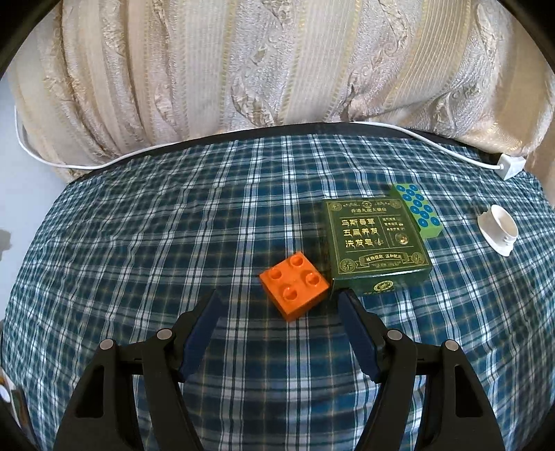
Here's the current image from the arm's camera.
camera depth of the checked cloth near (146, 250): 17.2 cm
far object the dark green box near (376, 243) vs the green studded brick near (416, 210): the green studded brick
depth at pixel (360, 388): 9.2 cm
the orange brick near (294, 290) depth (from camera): 11.9 cm
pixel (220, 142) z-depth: 29.6 cm
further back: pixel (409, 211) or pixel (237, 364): pixel (409, 211)
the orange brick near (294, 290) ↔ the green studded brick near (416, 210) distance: 13.2 cm
